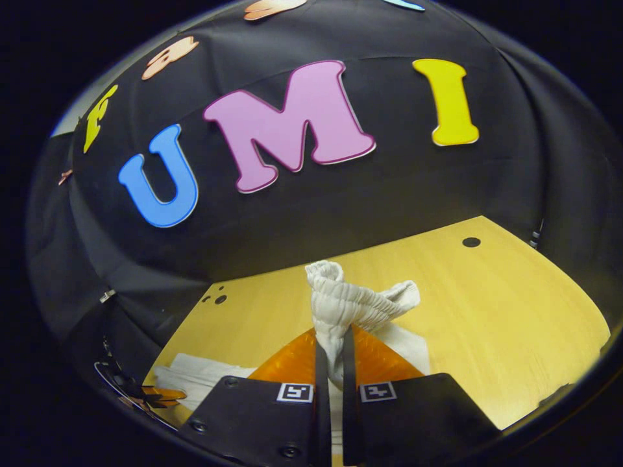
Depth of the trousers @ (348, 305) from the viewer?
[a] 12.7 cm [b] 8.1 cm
a
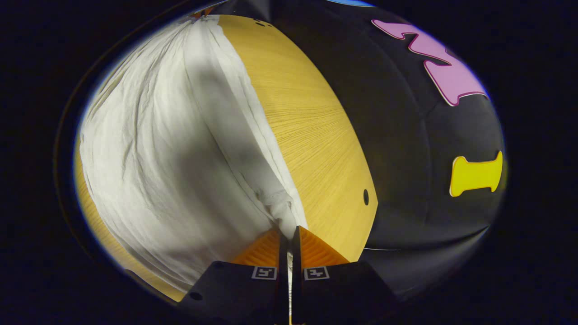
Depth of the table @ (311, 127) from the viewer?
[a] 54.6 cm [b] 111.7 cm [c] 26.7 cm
c
